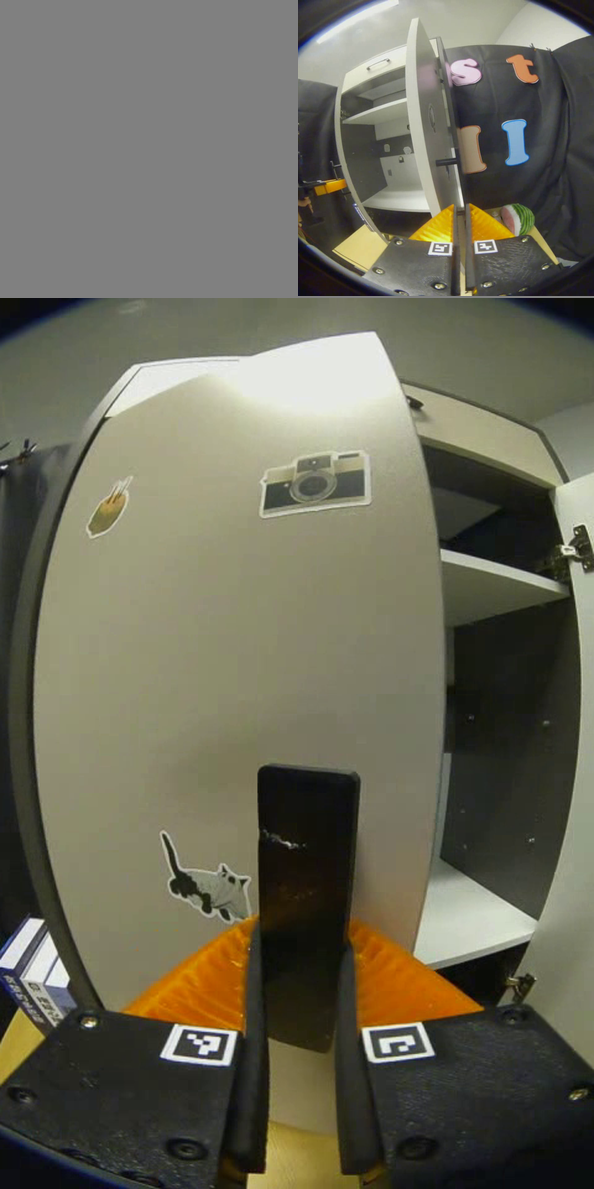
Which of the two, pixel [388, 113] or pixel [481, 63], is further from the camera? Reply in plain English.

Farther: pixel [481, 63]

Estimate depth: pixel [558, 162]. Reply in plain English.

The camera is 63.4 cm from pixel [558, 162].

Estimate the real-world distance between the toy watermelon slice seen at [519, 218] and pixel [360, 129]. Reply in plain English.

Best guess: 101.5 cm.

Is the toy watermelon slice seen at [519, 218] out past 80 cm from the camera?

No.

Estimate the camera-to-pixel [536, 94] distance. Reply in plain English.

That's 62.2 cm.

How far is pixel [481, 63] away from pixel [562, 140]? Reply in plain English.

Estimated: 77.4 cm.

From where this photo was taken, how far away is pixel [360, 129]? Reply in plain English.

The depth is 63.2 cm.

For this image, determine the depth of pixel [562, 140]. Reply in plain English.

Around 59.6 cm.

